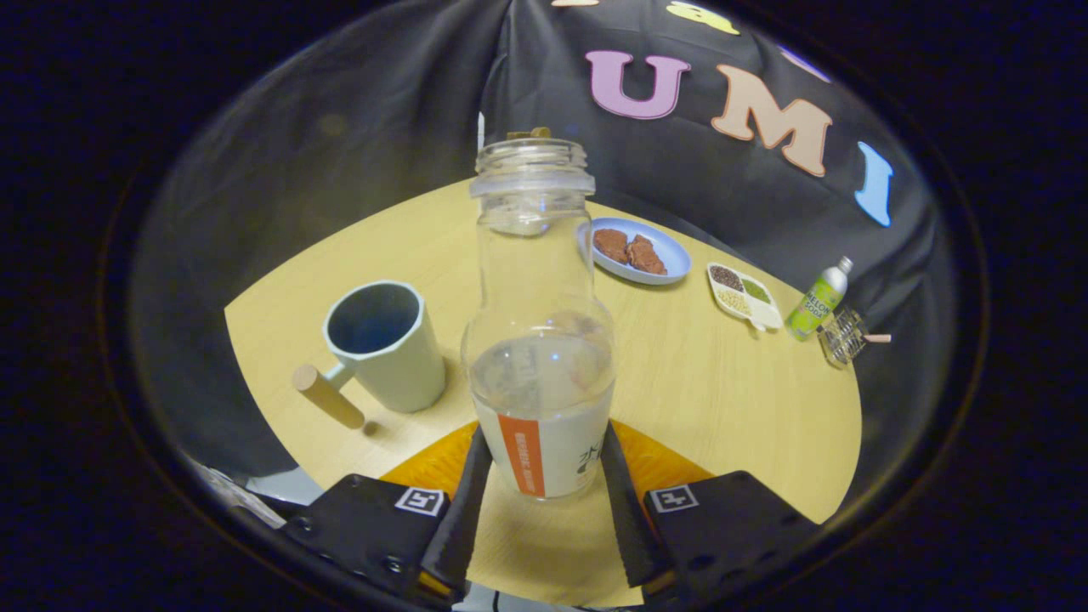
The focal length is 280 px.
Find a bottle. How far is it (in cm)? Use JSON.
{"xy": [538, 330], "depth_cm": 8.6}
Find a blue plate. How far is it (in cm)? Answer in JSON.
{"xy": [670, 252], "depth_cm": 47.0}
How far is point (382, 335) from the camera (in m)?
0.232
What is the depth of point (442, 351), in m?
0.279
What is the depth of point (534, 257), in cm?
8.1
